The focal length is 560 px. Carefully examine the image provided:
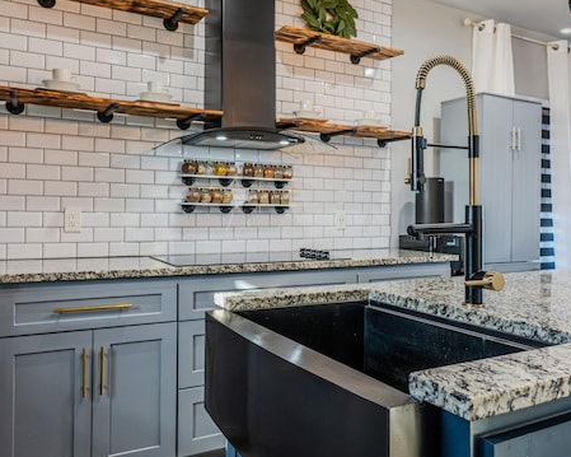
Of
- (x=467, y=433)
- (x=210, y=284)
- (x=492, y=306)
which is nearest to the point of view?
(x=467, y=433)

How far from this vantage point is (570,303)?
4.19 ft

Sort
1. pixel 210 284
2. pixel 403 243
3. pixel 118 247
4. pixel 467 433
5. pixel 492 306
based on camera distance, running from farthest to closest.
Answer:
pixel 403 243, pixel 118 247, pixel 210 284, pixel 492 306, pixel 467 433

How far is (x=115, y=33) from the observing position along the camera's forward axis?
300 cm

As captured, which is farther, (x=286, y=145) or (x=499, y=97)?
(x=499, y=97)

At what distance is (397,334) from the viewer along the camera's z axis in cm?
136

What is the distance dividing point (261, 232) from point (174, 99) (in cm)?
92

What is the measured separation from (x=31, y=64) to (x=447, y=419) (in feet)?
9.16

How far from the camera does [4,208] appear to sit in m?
2.76

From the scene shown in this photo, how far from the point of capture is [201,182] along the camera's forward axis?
3217 mm

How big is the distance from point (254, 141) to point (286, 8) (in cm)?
100

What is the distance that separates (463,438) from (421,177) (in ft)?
2.51

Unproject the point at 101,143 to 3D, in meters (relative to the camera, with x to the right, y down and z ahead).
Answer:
(-0.96, -0.45, 2.96)

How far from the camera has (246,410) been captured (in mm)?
1095

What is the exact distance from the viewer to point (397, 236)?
153 inches

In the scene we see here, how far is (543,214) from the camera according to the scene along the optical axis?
15.1ft

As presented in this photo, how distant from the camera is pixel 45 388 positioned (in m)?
2.27

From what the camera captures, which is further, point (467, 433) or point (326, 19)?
point (326, 19)

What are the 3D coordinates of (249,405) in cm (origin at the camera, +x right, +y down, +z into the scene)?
(-7, 34, 108)

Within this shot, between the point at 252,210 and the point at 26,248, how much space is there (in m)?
1.22

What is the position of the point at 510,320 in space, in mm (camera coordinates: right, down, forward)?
(446, 181, 1079)

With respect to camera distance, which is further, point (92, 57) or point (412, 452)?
point (92, 57)

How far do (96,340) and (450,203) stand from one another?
2526 millimetres
